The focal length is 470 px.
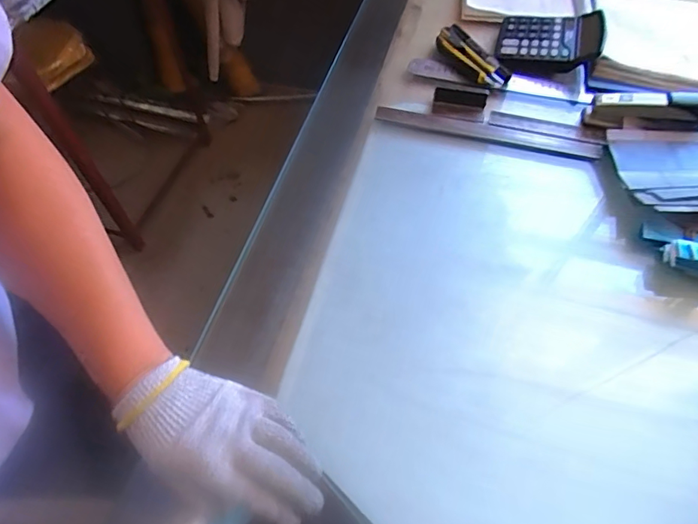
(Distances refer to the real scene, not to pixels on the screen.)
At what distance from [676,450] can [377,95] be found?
0.548 m

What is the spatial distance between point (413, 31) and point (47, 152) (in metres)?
0.612

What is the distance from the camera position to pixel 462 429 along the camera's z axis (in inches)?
16.85

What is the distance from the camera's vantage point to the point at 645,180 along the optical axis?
562 millimetres

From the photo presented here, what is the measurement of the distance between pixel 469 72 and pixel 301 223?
1.189 ft

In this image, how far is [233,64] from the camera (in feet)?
5.946

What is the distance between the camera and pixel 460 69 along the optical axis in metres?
0.702

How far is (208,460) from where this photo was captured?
35.3cm

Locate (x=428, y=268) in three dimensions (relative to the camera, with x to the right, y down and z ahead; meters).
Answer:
(0.089, 0.007, 0.523)

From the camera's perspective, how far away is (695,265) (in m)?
0.494

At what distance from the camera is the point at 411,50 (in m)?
0.730

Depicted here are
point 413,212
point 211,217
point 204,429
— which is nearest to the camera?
point 204,429

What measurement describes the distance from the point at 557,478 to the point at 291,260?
0.331 meters

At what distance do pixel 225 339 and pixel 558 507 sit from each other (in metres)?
0.332

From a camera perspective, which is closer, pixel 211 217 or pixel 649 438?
pixel 649 438

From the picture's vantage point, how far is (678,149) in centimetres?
60.3

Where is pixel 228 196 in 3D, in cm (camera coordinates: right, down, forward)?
(-43.1, -23.6, 166.5)

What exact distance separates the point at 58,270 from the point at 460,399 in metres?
0.360

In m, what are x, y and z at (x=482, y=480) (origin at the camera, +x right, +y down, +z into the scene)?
(0.116, 0.190, 0.405)

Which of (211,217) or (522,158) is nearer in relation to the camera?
(522,158)

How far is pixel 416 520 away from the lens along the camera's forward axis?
391 millimetres

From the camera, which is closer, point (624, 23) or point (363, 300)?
point (363, 300)

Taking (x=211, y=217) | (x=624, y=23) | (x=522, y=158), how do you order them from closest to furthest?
1. (x=522, y=158)
2. (x=624, y=23)
3. (x=211, y=217)
